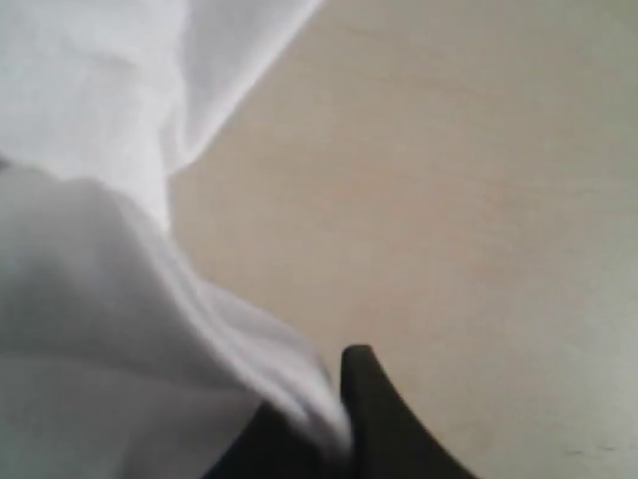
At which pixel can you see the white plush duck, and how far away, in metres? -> I don't see any white plush duck in this image.
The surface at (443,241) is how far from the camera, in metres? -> 0.18 m.
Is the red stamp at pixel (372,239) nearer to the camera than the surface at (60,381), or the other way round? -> This photo doesn't show any red stamp.
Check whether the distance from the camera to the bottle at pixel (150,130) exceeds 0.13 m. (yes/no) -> I can't see the bottle here.
